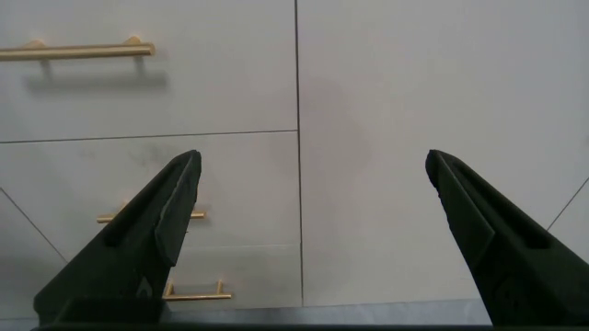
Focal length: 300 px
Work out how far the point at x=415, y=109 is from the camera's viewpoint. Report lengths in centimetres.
about 35.2 centimetres
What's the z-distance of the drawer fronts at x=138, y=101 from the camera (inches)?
about 12.8 inches
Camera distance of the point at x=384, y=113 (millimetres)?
about 353 millimetres
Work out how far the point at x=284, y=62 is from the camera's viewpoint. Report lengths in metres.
about 0.303 metres
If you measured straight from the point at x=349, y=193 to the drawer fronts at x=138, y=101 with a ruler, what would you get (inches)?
about 11.8 inches
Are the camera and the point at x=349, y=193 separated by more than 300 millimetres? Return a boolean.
true
